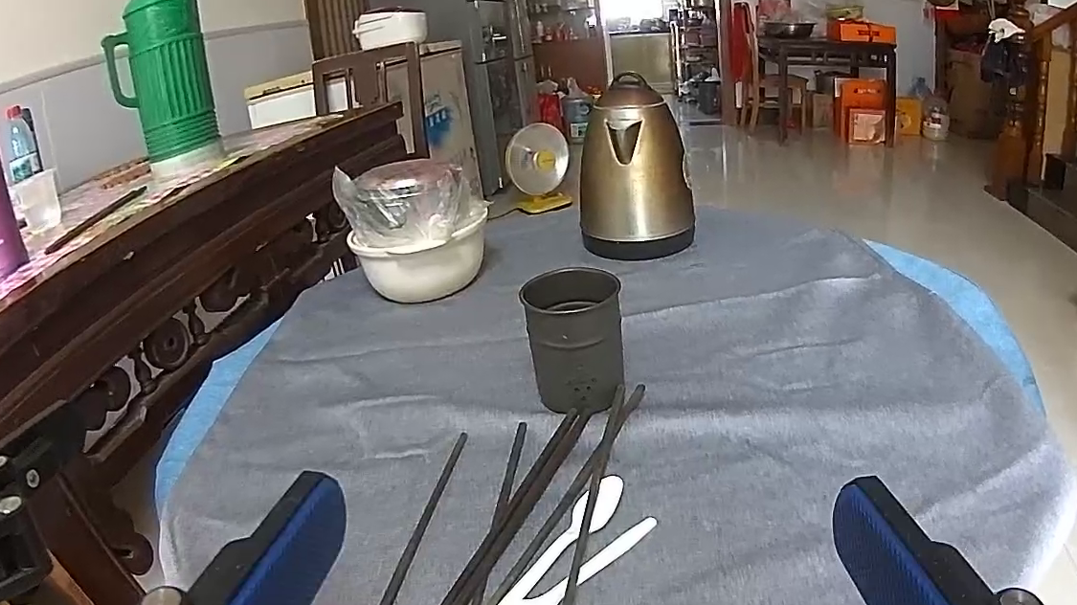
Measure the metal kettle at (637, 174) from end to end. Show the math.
Actual span ~ 24.4 cm
Edge pixels: (637, 74), (637, 258)
Span in the image = 258 - 74 = 184 px
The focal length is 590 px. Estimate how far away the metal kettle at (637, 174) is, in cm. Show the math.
Depth = focal length * actual span / span in the image = 590 * 24.4 / 184 = 78.2 cm
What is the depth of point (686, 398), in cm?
49.2
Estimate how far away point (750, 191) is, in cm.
295.4
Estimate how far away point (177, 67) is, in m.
0.659
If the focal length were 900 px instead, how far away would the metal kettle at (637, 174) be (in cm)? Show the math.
Depth = focal length * actual span / span in the image = 900 * 24.4 / 184 = 119.3 cm
